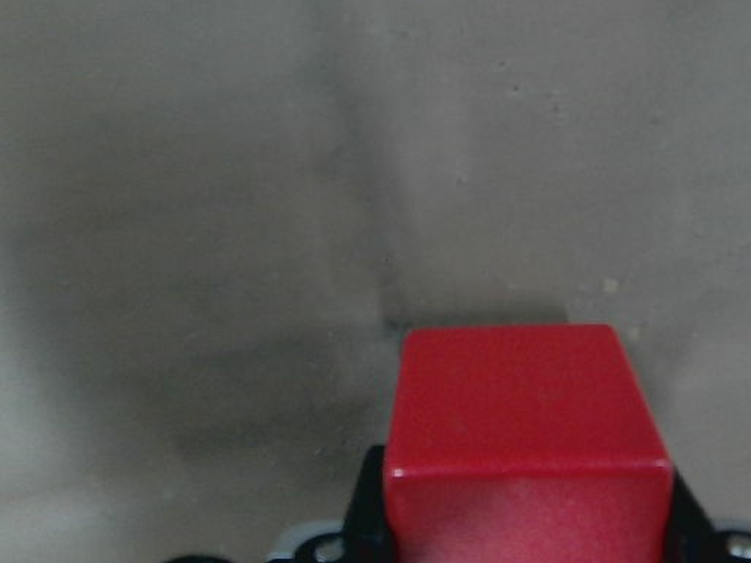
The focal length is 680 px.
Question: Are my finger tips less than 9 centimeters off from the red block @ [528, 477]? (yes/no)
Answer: Yes

